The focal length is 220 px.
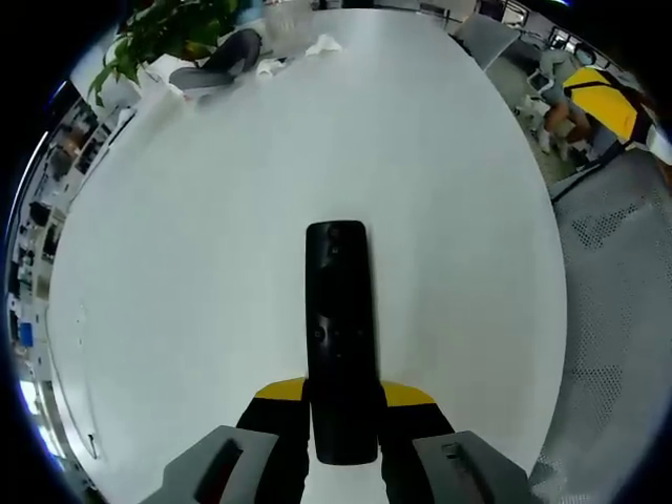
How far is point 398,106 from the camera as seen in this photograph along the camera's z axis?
0.614 ft

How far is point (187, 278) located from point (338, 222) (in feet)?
0.44

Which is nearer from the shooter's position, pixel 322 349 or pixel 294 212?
pixel 322 349

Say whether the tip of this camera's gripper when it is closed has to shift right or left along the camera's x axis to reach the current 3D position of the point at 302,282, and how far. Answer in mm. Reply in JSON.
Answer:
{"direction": "left", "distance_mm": 27}

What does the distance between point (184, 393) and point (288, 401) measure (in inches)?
4.99

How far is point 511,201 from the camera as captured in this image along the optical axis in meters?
0.15

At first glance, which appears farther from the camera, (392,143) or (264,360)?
(392,143)

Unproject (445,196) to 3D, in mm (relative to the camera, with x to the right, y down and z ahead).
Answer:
(77, -56, 155)

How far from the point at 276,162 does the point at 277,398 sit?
0.18m

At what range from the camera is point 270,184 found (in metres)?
0.17

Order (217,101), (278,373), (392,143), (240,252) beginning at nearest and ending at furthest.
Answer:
(278,373)
(240,252)
(392,143)
(217,101)

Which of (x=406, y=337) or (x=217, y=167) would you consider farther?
(x=217, y=167)

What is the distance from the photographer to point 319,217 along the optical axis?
154 mm

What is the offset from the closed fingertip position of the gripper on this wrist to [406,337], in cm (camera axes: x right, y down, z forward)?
(4.0, -0.7, 0.7)

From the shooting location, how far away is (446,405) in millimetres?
118

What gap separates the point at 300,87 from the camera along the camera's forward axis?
206 millimetres

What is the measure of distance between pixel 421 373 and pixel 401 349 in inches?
0.86

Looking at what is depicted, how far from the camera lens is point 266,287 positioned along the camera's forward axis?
143 millimetres

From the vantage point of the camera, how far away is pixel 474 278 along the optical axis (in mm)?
139

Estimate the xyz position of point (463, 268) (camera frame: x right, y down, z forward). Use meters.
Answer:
(0.082, 0.000, 0.141)

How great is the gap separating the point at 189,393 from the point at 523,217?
321 millimetres

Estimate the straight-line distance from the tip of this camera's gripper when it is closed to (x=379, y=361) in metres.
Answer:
0.02

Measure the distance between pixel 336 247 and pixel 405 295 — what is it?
5.5 cm

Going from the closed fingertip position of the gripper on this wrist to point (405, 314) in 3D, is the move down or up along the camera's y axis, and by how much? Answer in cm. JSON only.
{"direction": "up", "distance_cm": 2.1}

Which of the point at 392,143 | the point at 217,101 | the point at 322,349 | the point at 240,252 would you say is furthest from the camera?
the point at 217,101

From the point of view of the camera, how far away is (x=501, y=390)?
0.12m

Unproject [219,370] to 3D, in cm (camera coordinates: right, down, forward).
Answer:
(-9.2, 7.3, 12.9)
